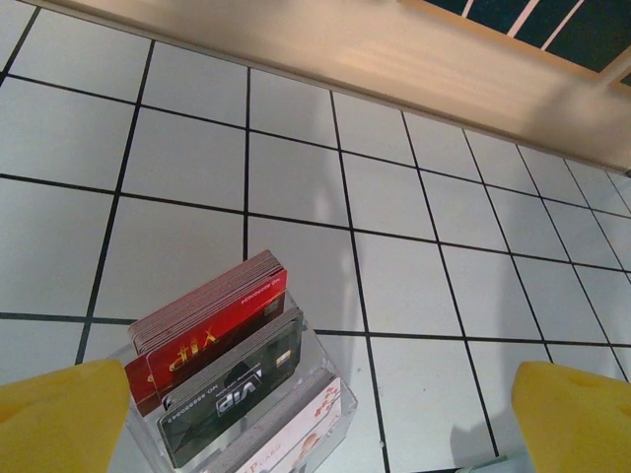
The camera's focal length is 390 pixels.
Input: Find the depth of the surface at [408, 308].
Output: The depth is 34.2 cm.
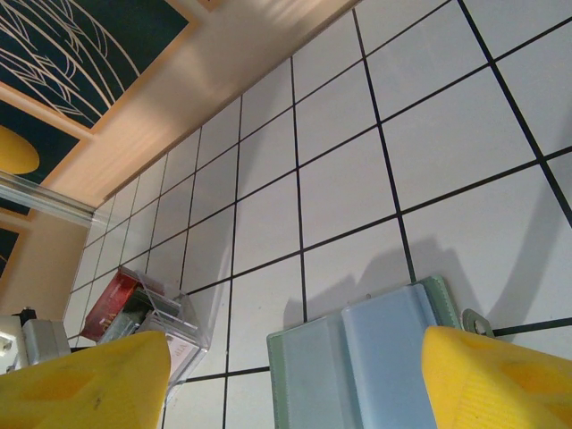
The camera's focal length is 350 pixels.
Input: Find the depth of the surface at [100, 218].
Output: The depth is 77.3 cm.
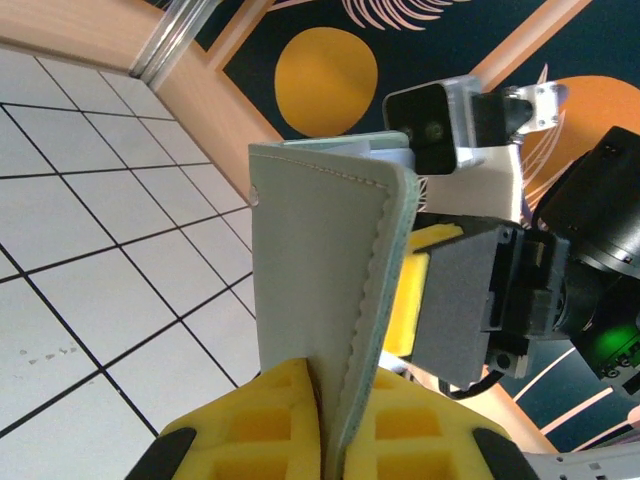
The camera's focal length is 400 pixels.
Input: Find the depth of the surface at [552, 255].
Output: The depth is 15.3 cm.
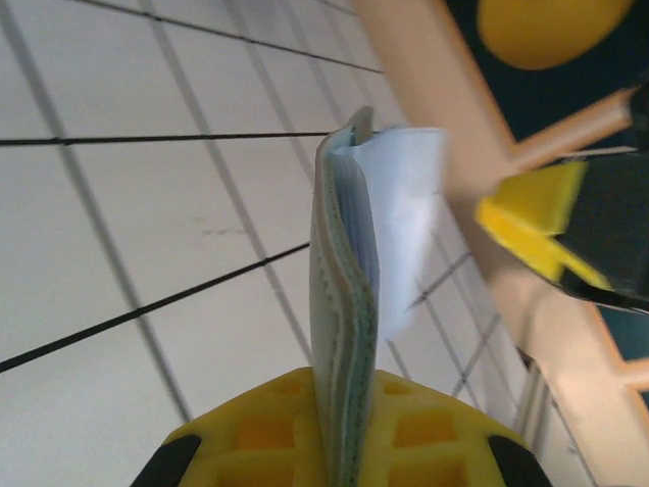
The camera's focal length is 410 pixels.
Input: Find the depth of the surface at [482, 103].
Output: The depth is 60.2 cm.
